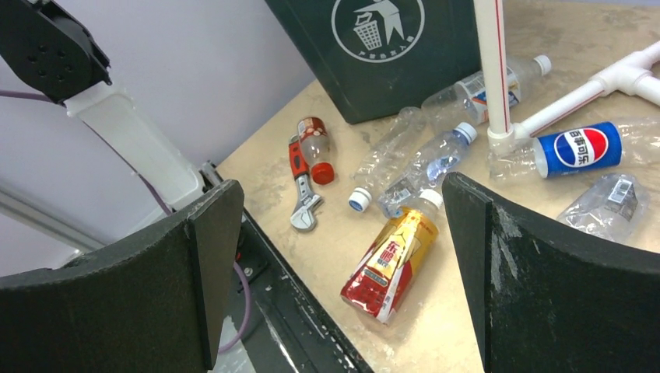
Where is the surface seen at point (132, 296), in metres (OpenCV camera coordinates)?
(-0.043, 0.022, 0.071)

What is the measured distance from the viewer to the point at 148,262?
76 mm

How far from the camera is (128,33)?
0.61 meters

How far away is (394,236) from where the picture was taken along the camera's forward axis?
0.43m

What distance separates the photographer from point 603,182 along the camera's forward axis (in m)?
0.40

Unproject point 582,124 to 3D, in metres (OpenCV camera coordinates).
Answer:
(0.350, -0.095, 0.476)

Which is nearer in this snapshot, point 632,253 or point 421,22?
point 632,253

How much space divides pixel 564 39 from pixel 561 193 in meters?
0.33

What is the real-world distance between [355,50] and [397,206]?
0.24 metres

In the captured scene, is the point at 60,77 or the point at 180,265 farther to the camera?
the point at 60,77

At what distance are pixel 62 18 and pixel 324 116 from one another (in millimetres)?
499

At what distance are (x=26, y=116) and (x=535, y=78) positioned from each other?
860 millimetres

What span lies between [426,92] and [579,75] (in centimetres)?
24.0

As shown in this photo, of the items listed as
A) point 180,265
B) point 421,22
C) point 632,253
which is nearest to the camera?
point 632,253

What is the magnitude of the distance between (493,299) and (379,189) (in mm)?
456

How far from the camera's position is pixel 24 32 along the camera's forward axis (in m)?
0.31

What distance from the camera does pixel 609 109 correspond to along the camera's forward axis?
1.546ft

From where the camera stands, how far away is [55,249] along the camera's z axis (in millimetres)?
694

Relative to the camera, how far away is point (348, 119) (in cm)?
62.9

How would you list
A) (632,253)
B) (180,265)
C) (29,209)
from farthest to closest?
1. (29,209)
2. (180,265)
3. (632,253)

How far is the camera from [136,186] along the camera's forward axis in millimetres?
747

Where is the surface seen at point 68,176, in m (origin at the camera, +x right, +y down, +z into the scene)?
(-0.530, -0.029, 0.661)
